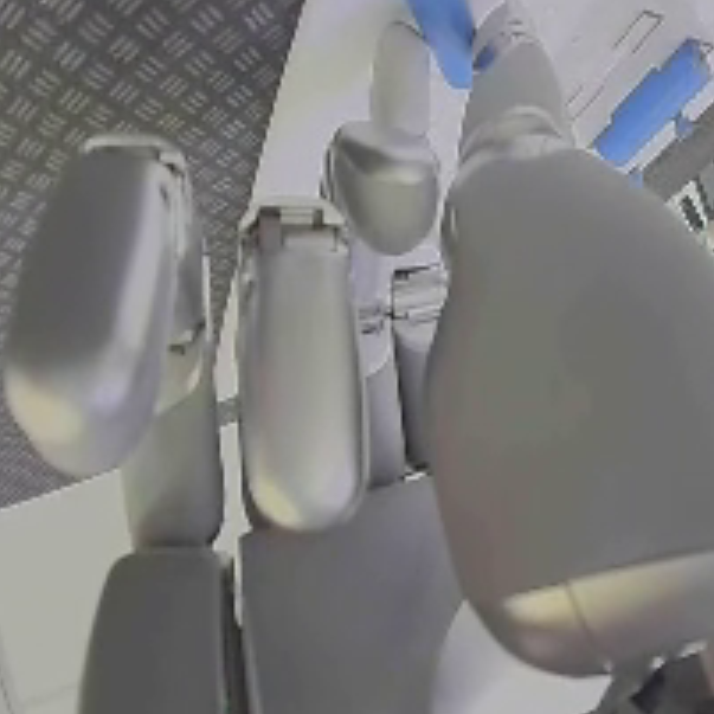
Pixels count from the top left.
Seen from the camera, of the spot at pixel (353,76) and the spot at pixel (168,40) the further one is the spot at pixel (353,76).
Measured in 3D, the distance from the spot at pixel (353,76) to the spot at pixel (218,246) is 8.4 centimeters.
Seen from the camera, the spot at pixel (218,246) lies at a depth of 18.4 centimeters.
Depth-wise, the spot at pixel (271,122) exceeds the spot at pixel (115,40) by 4.1 centimeters.
